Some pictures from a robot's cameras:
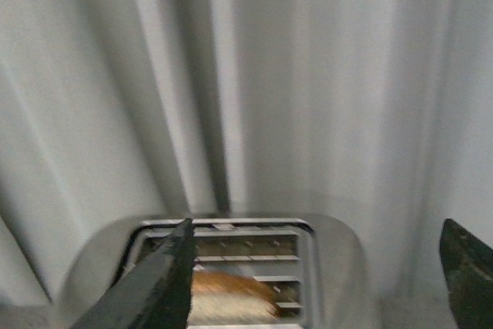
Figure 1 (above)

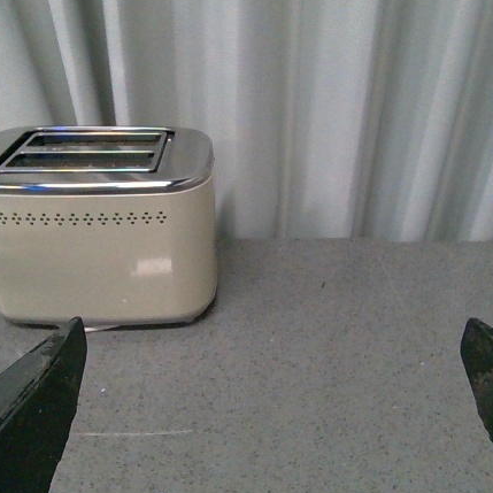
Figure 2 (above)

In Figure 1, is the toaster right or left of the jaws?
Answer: right
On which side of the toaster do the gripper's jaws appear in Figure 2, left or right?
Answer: right
